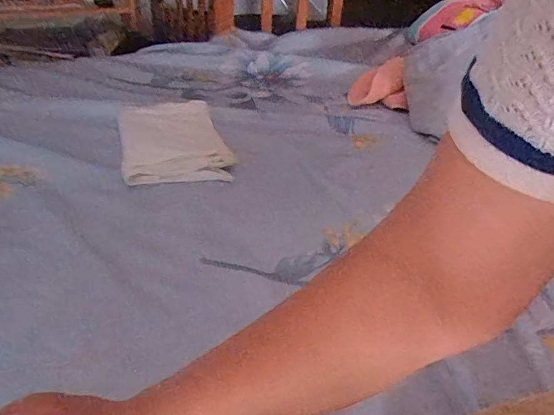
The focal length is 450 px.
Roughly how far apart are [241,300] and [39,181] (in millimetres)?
358

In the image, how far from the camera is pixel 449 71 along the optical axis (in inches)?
32.53

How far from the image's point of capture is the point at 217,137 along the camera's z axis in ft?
2.443

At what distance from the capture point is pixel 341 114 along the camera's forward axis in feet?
2.880

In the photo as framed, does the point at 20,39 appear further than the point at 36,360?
Yes

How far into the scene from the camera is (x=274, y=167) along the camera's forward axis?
720 millimetres

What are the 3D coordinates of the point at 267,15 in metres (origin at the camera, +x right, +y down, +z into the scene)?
(-0.025, -0.539, 1.270)

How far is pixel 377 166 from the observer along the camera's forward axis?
733 mm

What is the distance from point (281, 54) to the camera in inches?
40.22

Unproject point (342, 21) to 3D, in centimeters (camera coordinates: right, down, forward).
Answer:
(17.3, -48.7, 118.6)

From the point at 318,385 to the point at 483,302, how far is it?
0.114 meters

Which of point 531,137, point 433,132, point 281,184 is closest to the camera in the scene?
point 531,137

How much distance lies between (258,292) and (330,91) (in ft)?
1.869

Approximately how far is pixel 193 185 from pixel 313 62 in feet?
1.713

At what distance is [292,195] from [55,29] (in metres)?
1.165

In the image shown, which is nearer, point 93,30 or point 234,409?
point 234,409

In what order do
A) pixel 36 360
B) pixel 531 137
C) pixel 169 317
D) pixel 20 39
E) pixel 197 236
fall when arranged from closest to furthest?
pixel 531 137, pixel 36 360, pixel 169 317, pixel 197 236, pixel 20 39

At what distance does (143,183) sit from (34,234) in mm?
157

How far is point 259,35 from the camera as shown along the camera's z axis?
107.0cm

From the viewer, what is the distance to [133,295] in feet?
1.653

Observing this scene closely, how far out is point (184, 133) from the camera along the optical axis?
73.4 cm

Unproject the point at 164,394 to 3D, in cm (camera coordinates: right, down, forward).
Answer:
(-7.1, 11.7, 28.4)

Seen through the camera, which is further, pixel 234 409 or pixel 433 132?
pixel 433 132
